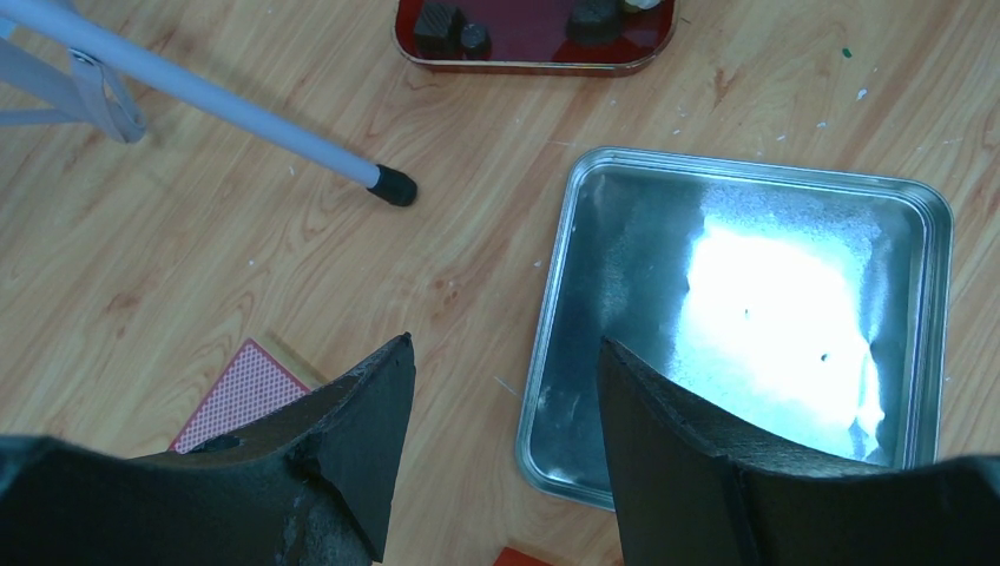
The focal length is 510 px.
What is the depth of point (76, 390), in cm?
33.1
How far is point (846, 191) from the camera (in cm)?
25.9
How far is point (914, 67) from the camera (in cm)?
26.6
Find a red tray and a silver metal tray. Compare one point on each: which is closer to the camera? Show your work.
Red tray: at (526, 22), depth: about 31.2 cm
Silver metal tray: at (755, 270), depth: about 26.2 cm
Depths: 26.2 < 31.2
Answer: silver metal tray
